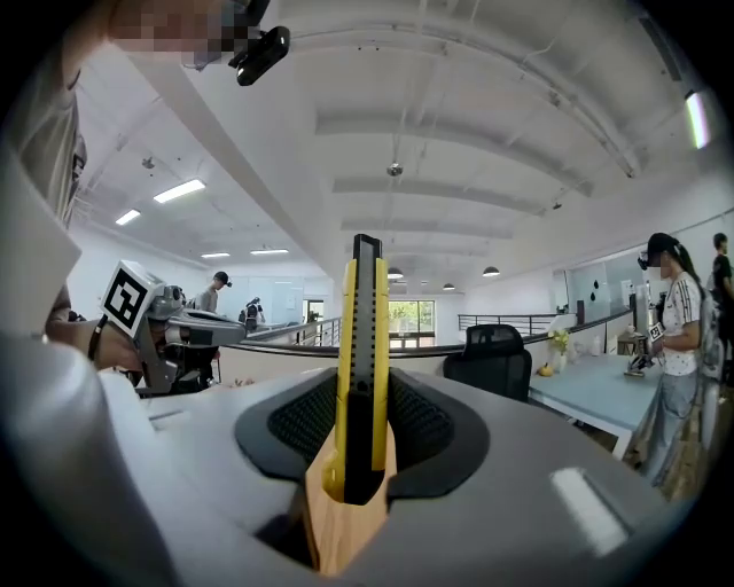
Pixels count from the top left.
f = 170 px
**what depth is the spot at pixel column 373, row 438 at**
about 0.10m

**If you stretched a string from the spot at pixel column 398, row 320 straight to the spot at pixel column 281, row 305, how long would it be?**
about 4.69m

**Can you tell how far the spot at pixel column 246, row 202 is from the camera?**
about 3.43m

**What distance separates the spot at pixel column 271, row 364 from the camera?**
about 0.86m

**From where the camera is, is the spot at pixel column 430, row 178 the more distant one compared to the spot at pixel column 398, row 320? Yes or no?**
no

